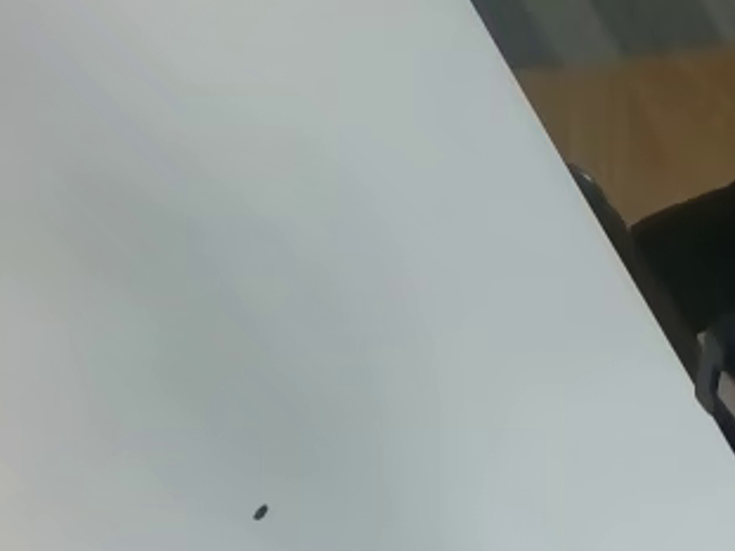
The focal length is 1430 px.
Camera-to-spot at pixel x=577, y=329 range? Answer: 0.742 meters
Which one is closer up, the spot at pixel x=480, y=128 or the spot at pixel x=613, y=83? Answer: The spot at pixel x=480, y=128
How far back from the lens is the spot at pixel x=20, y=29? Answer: 0.586 meters
